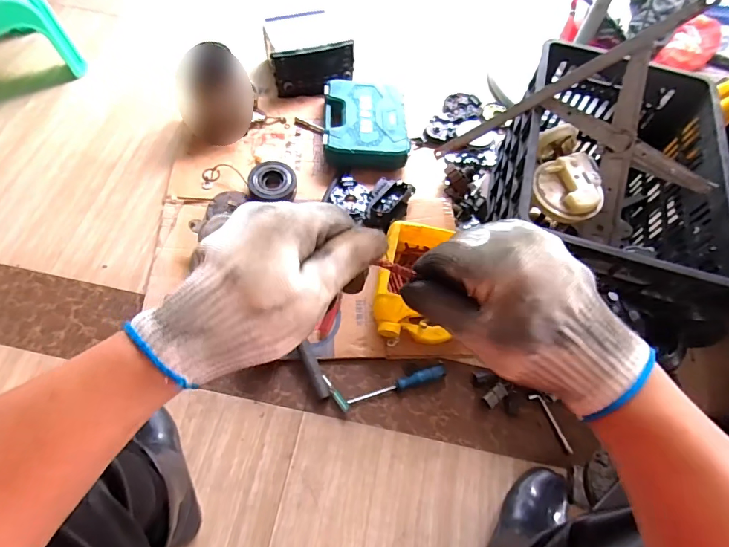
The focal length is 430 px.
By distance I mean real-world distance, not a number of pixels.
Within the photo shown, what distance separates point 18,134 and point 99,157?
0.225m

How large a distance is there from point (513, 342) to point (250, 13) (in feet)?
5.071

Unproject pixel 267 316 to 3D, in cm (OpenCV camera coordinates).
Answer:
(-4.9, 2.2, 21.9)

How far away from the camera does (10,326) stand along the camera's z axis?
2.710 ft

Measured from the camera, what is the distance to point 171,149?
41.35 inches

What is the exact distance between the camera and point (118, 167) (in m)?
1.014

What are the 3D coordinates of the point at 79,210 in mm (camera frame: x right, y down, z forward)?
(-629, -139, 960)

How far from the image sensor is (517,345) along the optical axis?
0.769ft

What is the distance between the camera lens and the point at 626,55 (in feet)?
2.290

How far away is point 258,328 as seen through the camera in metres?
0.220

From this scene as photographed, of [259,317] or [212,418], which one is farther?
[212,418]

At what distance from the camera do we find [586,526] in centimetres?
36.6

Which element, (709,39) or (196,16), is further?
(196,16)

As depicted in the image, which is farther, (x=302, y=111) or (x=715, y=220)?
(x=302, y=111)

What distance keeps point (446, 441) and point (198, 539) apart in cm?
43.0

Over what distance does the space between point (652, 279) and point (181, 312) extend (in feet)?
2.445

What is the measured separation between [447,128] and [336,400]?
723 millimetres

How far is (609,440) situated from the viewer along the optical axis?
244 mm

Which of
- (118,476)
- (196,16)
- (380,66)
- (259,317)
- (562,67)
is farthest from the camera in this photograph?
(196,16)

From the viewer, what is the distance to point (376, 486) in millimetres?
730

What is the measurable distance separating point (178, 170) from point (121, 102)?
0.286m

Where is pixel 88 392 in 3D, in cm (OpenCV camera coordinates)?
(-13.2, 5.7, 20.7)

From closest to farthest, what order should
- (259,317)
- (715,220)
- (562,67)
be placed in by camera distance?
(259,317) < (715,220) < (562,67)
